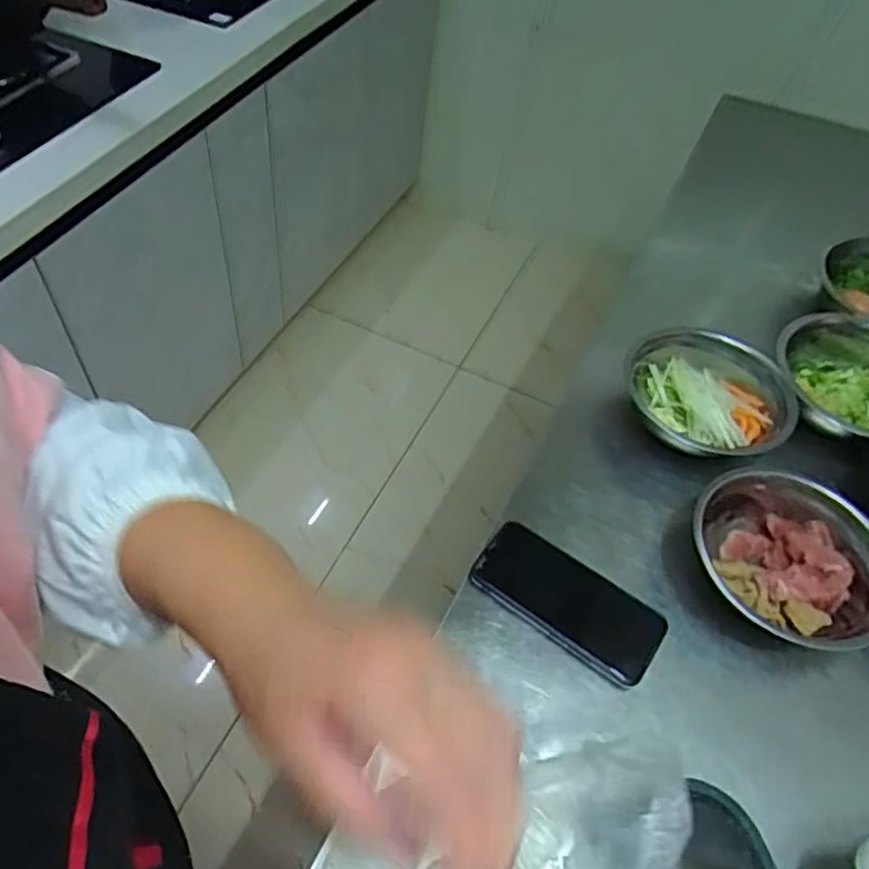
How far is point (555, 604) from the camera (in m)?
0.59
